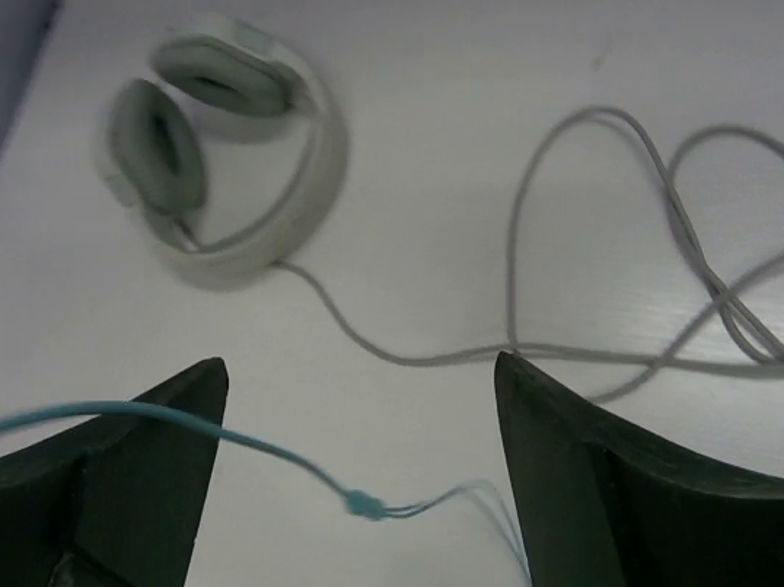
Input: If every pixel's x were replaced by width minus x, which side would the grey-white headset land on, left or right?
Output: right
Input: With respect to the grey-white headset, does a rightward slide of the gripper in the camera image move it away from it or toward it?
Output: away from it
